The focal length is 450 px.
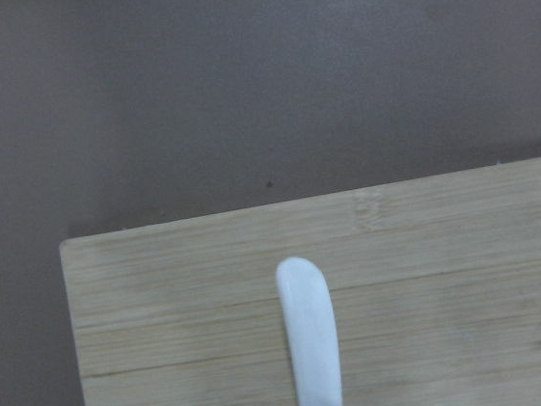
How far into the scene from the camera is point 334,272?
0.20m

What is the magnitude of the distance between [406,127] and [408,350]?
101mm

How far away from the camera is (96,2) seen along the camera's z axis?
0.23 metres

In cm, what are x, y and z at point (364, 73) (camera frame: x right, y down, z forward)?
(4.4, -6.1, 21.0)

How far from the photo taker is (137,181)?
0.22 metres

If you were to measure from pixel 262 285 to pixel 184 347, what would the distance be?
4.5cm

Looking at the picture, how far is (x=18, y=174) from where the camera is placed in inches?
9.04

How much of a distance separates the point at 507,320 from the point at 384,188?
7.6 centimetres

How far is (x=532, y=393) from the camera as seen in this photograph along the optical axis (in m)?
0.19

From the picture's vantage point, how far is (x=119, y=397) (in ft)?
0.68

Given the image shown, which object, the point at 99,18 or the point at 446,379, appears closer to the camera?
the point at 446,379

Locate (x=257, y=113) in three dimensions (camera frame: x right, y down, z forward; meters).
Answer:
(-0.006, -0.043, 0.216)

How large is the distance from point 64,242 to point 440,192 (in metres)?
0.17

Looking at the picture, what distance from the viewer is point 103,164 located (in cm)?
22.5

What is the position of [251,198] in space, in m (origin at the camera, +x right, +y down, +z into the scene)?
(-0.009, -0.002, 0.216)

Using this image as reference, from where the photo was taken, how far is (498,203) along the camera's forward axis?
0.19m

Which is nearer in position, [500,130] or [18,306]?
[500,130]

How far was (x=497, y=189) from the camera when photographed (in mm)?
188

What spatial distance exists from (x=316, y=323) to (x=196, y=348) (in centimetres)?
7.8

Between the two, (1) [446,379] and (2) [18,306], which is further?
(2) [18,306]
